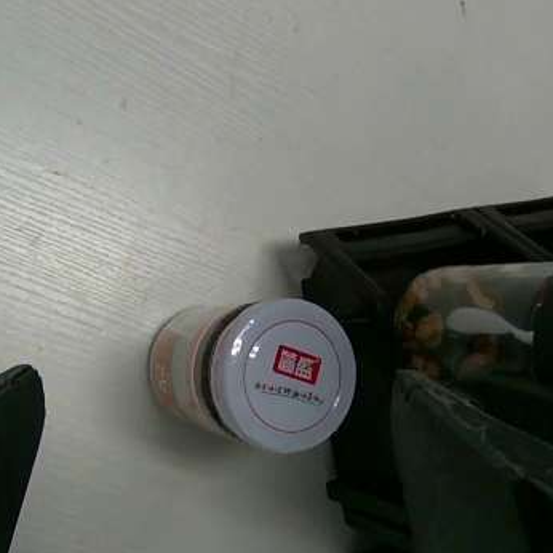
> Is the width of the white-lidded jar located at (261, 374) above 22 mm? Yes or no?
yes
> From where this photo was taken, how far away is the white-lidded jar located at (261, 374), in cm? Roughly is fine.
The depth is 24 cm.
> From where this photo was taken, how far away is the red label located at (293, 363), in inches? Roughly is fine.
10 in.
